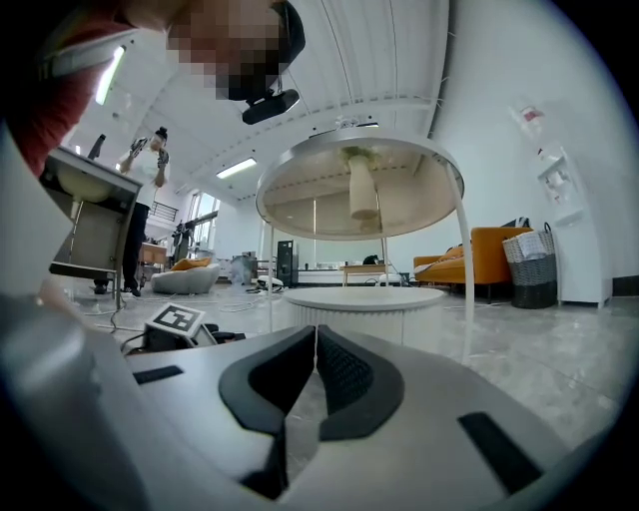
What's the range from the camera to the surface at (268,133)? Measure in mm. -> 2230 millimeters.
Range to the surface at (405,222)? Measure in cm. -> 47.5 centimeters.
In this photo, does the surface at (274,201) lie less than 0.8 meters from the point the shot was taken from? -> Yes.
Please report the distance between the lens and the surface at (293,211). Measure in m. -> 0.428 meters.
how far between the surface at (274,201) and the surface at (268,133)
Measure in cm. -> 289.6 centimeters.
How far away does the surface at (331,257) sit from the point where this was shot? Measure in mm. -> 3644 millimeters.
